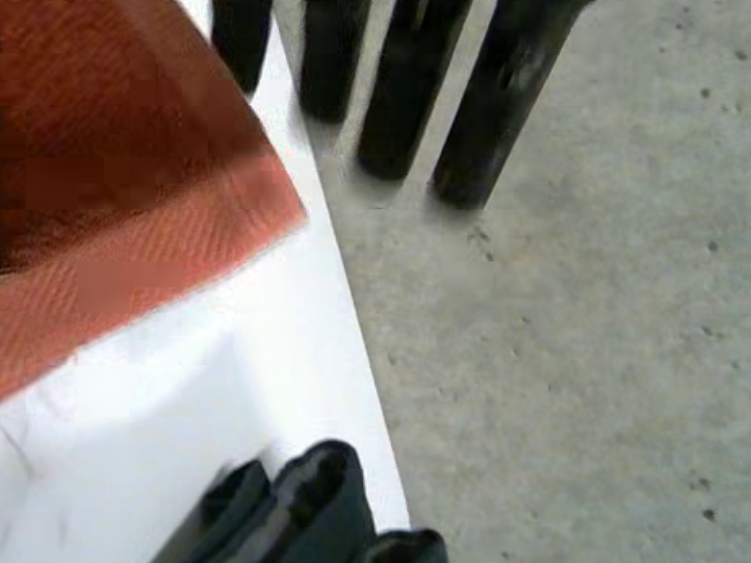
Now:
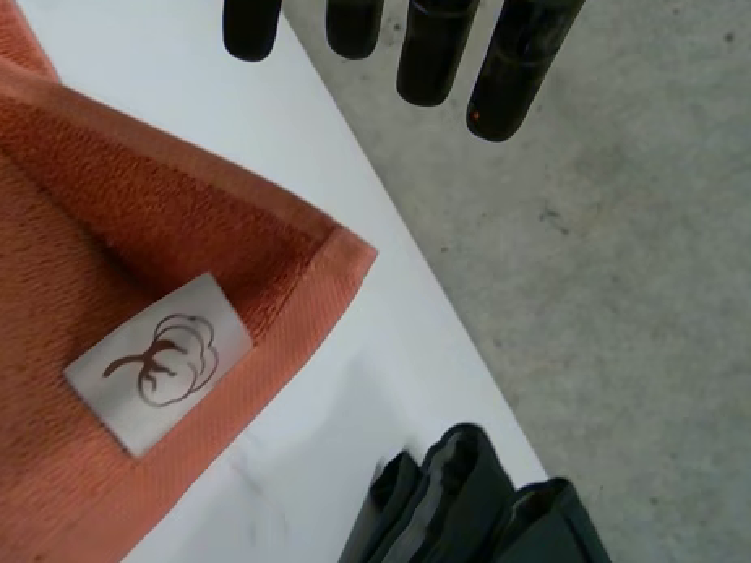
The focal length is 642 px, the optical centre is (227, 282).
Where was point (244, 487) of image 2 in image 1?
[13, 465]
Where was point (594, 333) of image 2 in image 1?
[491, 371]
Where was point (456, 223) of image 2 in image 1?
[381, 221]
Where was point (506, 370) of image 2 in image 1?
[394, 390]
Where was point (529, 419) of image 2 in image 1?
[404, 446]
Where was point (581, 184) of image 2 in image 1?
[519, 211]
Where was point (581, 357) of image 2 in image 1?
[472, 394]
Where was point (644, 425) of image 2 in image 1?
[516, 477]
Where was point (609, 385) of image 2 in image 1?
[492, 428]
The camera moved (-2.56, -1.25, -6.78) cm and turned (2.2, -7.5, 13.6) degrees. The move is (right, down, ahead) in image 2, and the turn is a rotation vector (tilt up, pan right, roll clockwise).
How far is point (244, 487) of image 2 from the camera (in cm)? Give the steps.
Match in image 1: (13, 465)
Lens distortion: small
Without the rotation = (13, 465) rotated by (-2.2, 7.5, -13.6) degrees = (150, 521)
Shift in x = 150 − 244 = -94 px
Pixels from centre = 150 − 227 = -77 px
Depth = (focal length × move right − pixels from centre × move ahead) ÷ shift = (642 × (-2.56) − (-77) × (-6.78)) ÷ (-94) = (-1643.52 − 522.06) ÷ (-94) = -2165.58 ÷ (-94) = 23.0 cm
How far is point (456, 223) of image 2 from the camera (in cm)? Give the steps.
Match in image 1: (381, 221)
Lens distortion: small
Without the rotation = (381, 221) rotated by (-2.2, 7.5, -13.6) degrees = (455, 198)
Shift in y = 198 − 223 = -25 px
Pixels from centre = 198 − 282 = -84 px
Depth = (focal length × move down − pixels from centre × move ahead) ÷ shift = (642 × (-1.25) − (-84) × (-6.78)) ÷ (-25) = (-802.5 − 569.52) ÷ (-25) = -1372.02 ÷ (-25) = 54.9 cm
